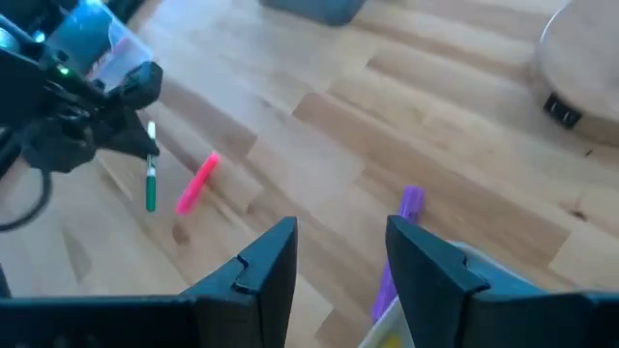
gripper tip distance to the grey bin near (340, 14): 34.6cm.
tool tip to the pink marker near (190, 196) along axis: 25.7cm.
camera range to the green marker near (151, 170): 40.1cm.
lateral correction for the green marker near (151, 170): Left.
the pink marker near (190, 196) horizontal side vs hand: Left.
